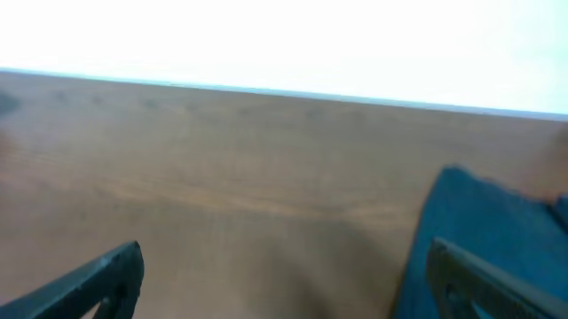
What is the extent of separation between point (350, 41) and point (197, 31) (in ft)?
0.999

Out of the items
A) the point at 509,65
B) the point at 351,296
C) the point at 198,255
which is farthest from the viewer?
the point at 509,65

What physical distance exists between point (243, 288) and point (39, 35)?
713mm

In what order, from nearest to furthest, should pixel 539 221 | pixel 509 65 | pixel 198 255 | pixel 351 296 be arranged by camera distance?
pixel 351 296 → pixel 198 255 → pixel 539 221 → pixel 509 65

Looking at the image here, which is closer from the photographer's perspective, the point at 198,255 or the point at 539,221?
the point at 198,255

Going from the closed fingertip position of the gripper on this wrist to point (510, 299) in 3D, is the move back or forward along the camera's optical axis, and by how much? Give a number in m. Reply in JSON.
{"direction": "back", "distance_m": 0.033}

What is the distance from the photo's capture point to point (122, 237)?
34.4 centimetres

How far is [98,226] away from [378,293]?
0.340 meters

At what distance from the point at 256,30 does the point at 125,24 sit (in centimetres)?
27.4

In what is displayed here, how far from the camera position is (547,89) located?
0.570 metres

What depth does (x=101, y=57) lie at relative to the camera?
0.639 m

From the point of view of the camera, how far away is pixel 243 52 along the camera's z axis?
0.596 m

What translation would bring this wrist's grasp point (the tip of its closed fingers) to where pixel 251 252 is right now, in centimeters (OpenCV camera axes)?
(-3.5, 7.6, 24.0)

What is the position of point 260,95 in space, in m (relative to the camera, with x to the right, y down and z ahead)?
(-0.045, -0.136, 0.624)

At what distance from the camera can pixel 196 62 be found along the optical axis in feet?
2.040

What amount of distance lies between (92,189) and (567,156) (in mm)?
775

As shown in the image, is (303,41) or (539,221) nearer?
(539,221)

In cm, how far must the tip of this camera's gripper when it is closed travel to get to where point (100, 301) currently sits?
5.2

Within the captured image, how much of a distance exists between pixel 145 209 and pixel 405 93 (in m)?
0.541

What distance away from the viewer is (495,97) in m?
0.593

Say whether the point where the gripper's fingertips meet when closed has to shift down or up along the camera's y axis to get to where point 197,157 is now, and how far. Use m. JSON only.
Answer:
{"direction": "up", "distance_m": 0.036}

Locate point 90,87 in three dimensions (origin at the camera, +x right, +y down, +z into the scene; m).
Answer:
(-0.415, -0.155, 0.622)

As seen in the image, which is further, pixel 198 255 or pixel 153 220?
pixel 153 220

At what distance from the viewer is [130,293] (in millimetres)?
89

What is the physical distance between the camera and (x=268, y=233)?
356mm

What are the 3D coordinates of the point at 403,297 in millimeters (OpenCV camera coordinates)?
(122, 139, 285)

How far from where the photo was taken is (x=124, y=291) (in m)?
0.086
